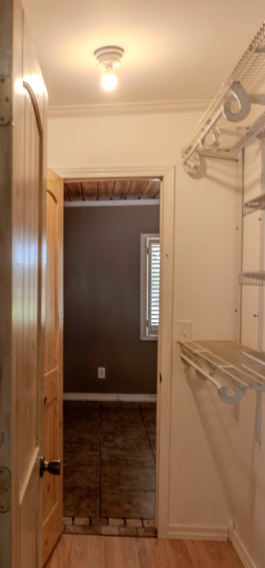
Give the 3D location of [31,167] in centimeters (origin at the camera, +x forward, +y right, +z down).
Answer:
(112, -26, -30)

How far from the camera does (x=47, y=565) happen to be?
2.15 meters

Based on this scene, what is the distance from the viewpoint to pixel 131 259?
5362mm

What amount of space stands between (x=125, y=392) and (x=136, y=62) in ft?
13.4

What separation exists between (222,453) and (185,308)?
89cm

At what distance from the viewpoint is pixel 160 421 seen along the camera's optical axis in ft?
8.15

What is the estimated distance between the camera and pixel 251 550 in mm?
2094

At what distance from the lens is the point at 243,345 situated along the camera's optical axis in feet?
7.65

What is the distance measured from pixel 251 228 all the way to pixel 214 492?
5.12 feet

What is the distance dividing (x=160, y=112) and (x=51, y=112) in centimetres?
63

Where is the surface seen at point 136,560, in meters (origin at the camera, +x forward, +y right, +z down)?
(2.22, 0.02, 1.52)

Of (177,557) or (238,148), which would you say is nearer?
(238,148)

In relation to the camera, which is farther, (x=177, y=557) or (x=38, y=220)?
(x=177, y=557)

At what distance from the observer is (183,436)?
247 cm

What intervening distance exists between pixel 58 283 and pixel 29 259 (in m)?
1.44

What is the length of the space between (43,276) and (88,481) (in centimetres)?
247

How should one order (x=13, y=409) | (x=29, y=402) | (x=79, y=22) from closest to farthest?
(x=13, y=409) < (x=29, y=402) < (x=79, y=22)

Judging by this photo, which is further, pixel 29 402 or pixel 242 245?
pixel 242 245

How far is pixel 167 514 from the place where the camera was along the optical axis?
2.44 m

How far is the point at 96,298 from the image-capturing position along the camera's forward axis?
5368mm

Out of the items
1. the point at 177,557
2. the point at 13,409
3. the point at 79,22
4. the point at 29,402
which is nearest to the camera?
the point at 13,409

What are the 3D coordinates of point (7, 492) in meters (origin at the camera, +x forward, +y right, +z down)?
(0.83, -0.25, 0.42)

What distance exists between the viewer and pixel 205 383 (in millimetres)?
2463
